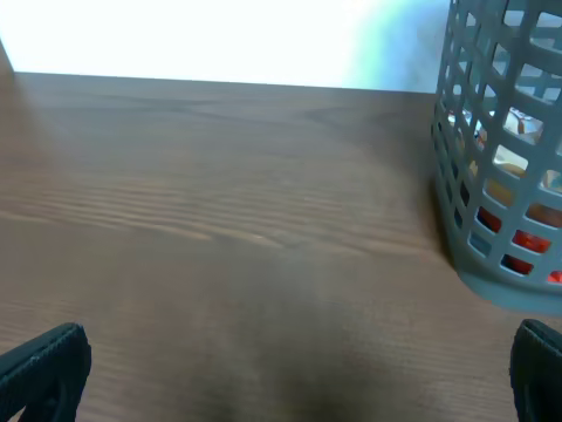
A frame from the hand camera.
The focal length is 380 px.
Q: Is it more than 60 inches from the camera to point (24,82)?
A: no
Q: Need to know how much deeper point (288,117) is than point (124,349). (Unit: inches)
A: 10.5 inches
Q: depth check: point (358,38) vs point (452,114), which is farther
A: point (358,38)
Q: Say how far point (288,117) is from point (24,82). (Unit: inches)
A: 17.8 inches
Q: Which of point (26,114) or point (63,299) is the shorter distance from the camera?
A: point (63,299)
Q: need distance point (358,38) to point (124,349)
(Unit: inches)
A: 20.0 inches
